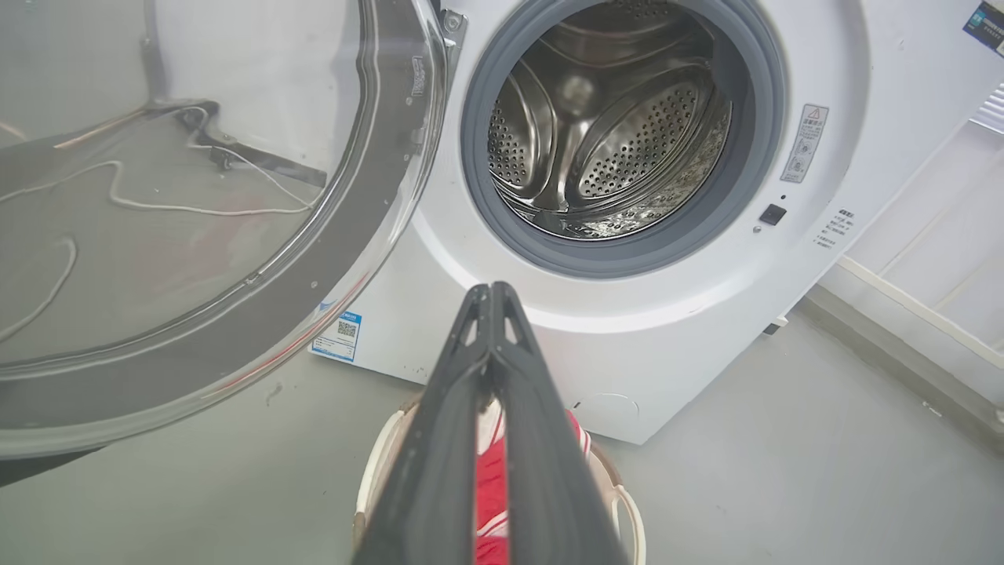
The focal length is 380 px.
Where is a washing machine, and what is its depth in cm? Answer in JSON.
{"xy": [650, 345], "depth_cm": 54.9}
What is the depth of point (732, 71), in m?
0.38
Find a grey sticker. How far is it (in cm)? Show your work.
Location: (805, 143)
Edge pixels: (792, 182), (817, 105)
Span in the image = sqrt((817 - 792)^2 + (182 - 105)^2) = 81 px
True span ≈ 8.1 cm
Depth = focal length * true span / span in the image = 380 * 8.1 / 81 = 38.0 cm
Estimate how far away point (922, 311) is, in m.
1.31
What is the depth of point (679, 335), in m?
0.54
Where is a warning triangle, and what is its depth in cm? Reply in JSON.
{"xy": [814, 113], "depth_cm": 38.2}
